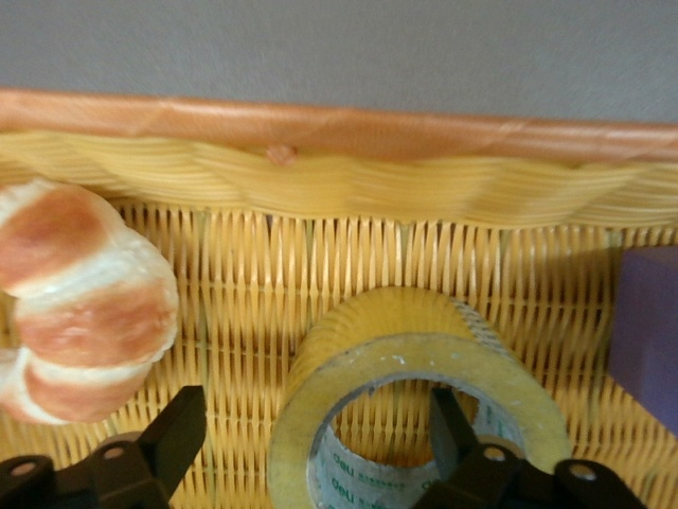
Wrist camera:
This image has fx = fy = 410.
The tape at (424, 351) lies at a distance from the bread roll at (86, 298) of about 11.5 cm.
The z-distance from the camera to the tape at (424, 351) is 13.8 cm.
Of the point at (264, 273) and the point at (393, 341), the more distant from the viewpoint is the point at (264, 273).
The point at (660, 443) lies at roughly 19.7 cm from the camera.
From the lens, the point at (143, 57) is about 16.4 cm away.
